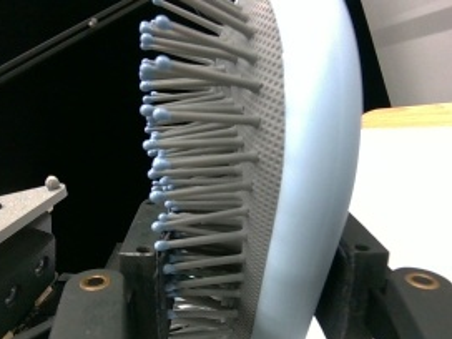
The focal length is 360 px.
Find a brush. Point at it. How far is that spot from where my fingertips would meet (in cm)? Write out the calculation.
Where the fingertips would meet: at (235, 226), depth ≈ 11.2 cm
Brush: at (250, 85), depth ≈ 7.3 cm
Forward = object depth - fingertip depth = 7.3 - 11.2 = -3.9 cm
Right of the fingertips ≈ 0.0 cm
Down from the fingertips ≈ -3.1 cm
Straight-line distance = sqrt(forward^2 + right^2 + down^2) = sqrt((-3.9)^2 + 0.0^2 + (-3.1)^2) = 5.0 cm
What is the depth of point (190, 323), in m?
0.09
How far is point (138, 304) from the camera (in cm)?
7.9
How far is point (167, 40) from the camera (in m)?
0.08
